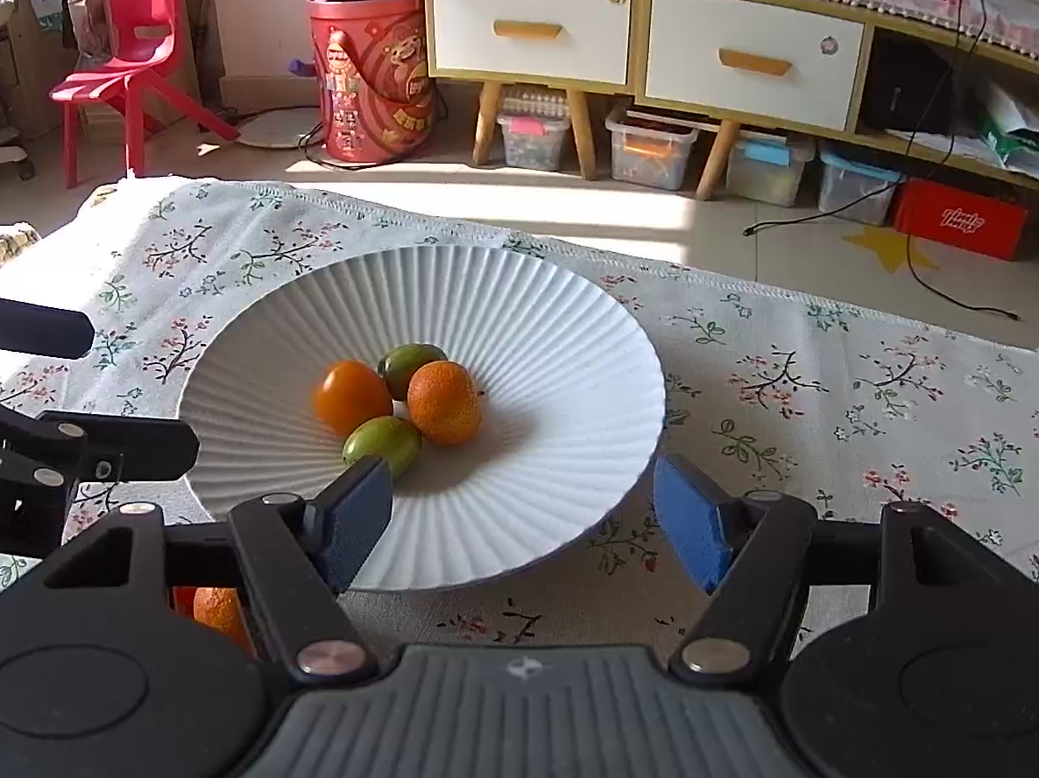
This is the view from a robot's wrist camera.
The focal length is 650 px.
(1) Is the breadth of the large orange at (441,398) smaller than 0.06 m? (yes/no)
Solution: Yes.
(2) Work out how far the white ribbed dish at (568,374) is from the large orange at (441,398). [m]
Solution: 0.063
